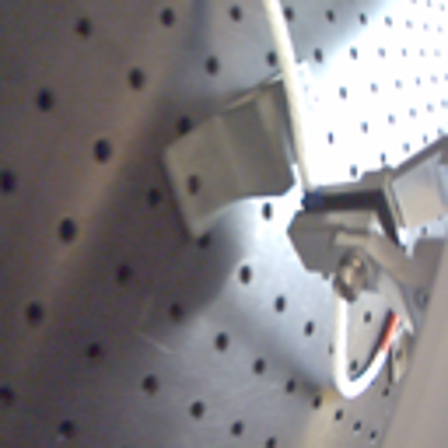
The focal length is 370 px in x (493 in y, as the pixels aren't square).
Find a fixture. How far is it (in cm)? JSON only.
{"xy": [229, 148], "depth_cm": 14.9}
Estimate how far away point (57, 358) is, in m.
0.116
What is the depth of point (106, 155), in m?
0.135
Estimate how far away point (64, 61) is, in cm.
11.5
